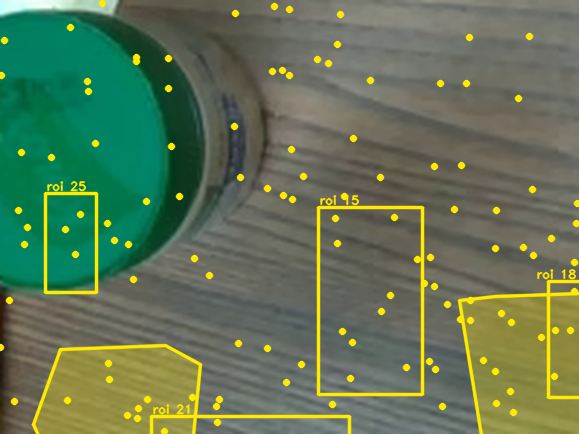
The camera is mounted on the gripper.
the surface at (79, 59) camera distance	8.2 inches
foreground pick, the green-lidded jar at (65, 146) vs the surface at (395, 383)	the green-lidded jar at (65, 146)
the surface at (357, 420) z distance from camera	11.6 inches
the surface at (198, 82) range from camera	9.1 inches
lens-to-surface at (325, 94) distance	11.1 inches
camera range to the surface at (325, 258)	11.4 inches
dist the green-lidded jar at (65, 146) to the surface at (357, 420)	5.3 inches
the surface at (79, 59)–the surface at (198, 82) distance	1.4 inches
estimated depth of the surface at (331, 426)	11.7 inches
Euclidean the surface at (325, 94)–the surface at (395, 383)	3.6 inches
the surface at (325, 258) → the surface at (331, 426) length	2.1 inches
